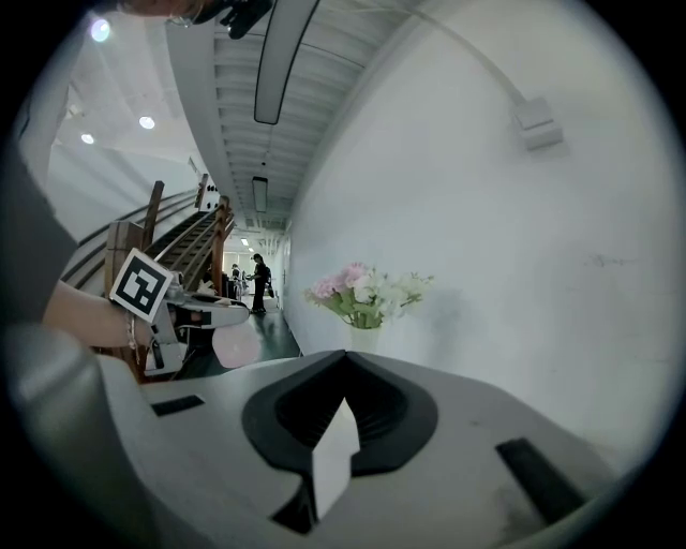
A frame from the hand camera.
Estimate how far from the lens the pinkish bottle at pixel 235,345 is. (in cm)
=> 21.3 cm or so.
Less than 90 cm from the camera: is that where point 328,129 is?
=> no
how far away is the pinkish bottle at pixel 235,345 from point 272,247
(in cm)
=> Estimated: 558.7 cm.
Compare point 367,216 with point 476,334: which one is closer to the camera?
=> Point 476,334 is closer to the camera.
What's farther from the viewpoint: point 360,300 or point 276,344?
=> I'd go with point 276,344.
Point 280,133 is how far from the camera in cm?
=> 141.4 cm, roughly.
